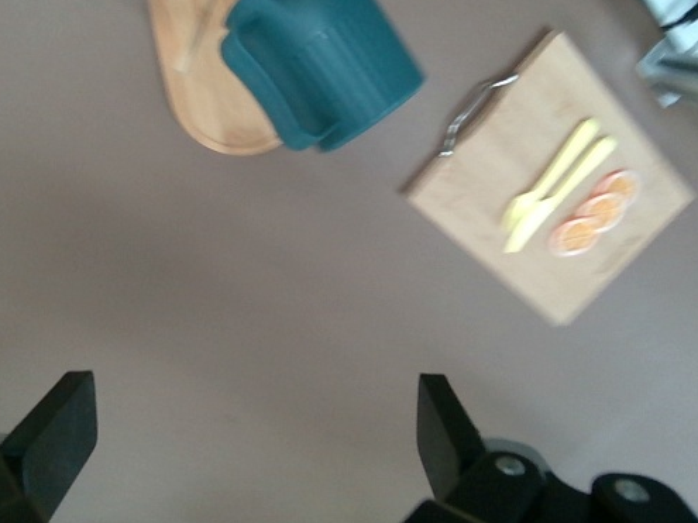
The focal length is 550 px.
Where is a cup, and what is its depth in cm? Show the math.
Location: (312, 45)
Edge pixels: (253, 95), (379, 7)
Size in the image = √((379 − 253)² + (95 − 7)²) = 154 px
Physical size ≈ 8.1 cm
Distance from the camera = focal length × physical size / size in the image = 550 × 8.1 / 154 = 28.9 cm
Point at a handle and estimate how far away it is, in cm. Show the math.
Location: (588, 128)
Edge pixels: (534, 192), (595, 120)
Size in the image = √((595 − 534)² + (192 − 120)²) = 94 px
Physical size ≈ 10.5 cm
Distance from the camera = focal length × physical size / size in the image = 550 × 10.5 / 94 = 61.4 cm
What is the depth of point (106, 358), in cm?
61.7
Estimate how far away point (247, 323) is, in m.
0.643
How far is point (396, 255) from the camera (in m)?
0.655
